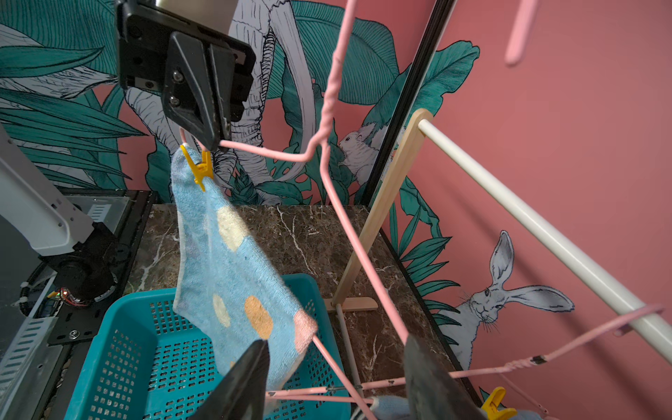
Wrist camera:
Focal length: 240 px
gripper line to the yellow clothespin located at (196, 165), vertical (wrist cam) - 23 millimetres up
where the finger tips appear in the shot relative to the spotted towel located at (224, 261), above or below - Below
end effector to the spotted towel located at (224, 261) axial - 130 millimetres
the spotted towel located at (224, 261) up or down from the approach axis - Down
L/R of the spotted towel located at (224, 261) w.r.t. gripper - Left
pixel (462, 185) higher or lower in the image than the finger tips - Higher
